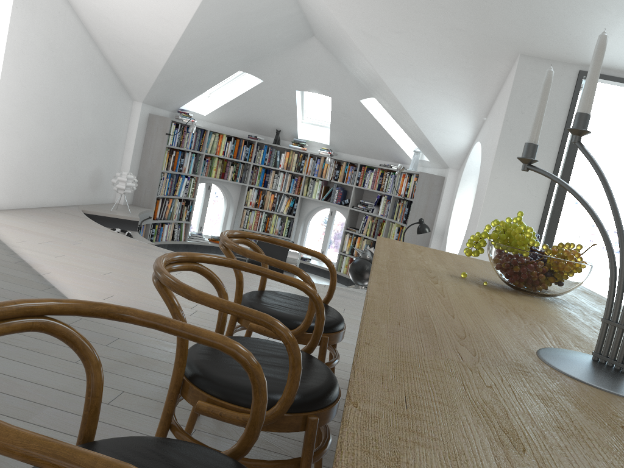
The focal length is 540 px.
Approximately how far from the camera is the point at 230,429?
2131 millimetres

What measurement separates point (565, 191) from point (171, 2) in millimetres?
4136

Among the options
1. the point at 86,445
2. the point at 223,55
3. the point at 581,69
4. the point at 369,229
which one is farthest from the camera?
the point at 369,229

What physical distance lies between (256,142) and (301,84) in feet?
4.70

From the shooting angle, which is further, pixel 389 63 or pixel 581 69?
pixel 389 63

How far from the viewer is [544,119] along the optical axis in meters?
4.76

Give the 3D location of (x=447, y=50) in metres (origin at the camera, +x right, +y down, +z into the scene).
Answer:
(1.24, -1.54, 4.96)

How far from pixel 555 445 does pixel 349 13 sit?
15.3 feet

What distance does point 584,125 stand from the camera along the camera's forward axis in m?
1.15

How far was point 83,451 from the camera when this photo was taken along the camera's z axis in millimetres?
603

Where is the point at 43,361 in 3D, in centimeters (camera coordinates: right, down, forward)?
(-117, 63, 235)

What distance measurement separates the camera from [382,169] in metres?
9.03

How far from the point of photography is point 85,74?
6354mm

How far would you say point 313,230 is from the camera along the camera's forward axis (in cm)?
3185

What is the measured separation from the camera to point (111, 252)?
15.3ft

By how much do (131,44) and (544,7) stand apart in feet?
14.5

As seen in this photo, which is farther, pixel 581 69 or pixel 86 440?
pixel 581 69

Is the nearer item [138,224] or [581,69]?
[581,69]

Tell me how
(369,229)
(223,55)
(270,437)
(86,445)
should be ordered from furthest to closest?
(369,229) > (223,55) > (270,437) > (86,445)

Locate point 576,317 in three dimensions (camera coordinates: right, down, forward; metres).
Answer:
(0.80, 0.30, 1.64)

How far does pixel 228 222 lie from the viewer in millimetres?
9721

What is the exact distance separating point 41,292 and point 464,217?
5.04 metres

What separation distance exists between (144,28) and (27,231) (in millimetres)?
2547
